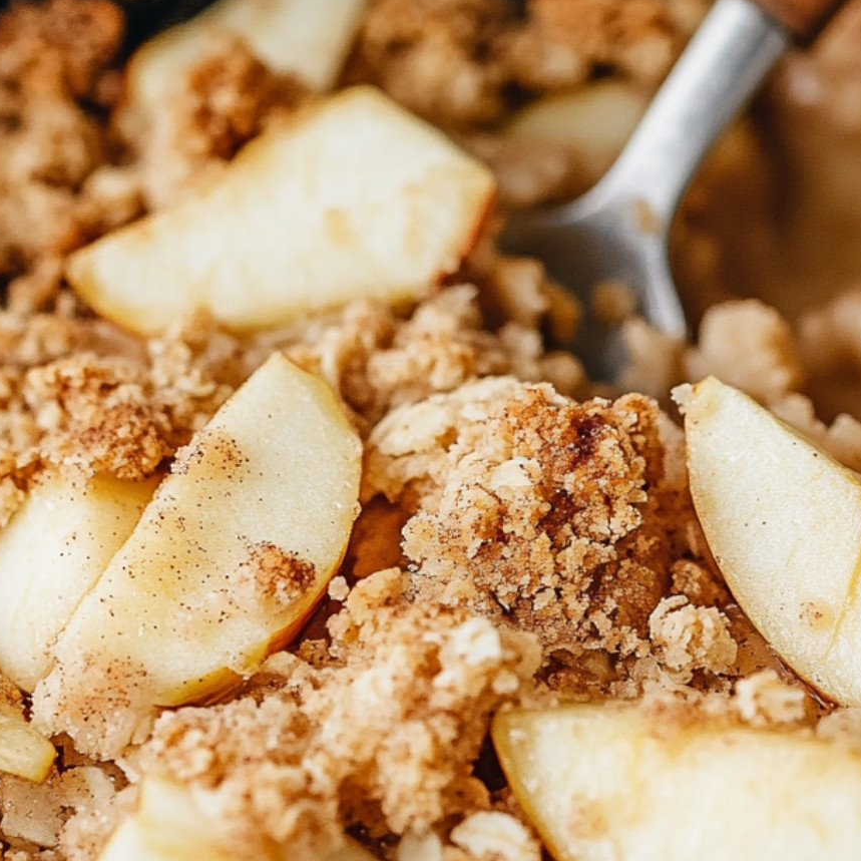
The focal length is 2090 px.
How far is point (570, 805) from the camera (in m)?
0.27
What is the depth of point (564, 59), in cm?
38.7
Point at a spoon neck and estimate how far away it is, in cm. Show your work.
Position in the image: (692, 109)
Endpoints: (621, 208), (761, 9)
Apparent span = √((761 - 621)² + (208 - 9)²) = 243 px
Physical span ≈ 4.3 cm
Depth = focal length · physical span / apparent span = 2090 · 4.3 / 243 = 37.0 cm
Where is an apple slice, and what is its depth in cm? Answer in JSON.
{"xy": [732, 829], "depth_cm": 26.1}
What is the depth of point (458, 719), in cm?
26.7
